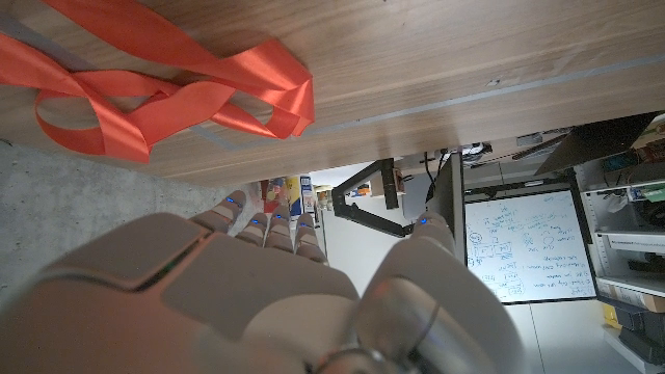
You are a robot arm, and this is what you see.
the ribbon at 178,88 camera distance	0.227 m
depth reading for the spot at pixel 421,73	0.270 m
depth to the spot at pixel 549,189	1.730 m
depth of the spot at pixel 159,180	0.525 m
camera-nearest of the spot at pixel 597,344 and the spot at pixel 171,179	The spot at pixel 171,179
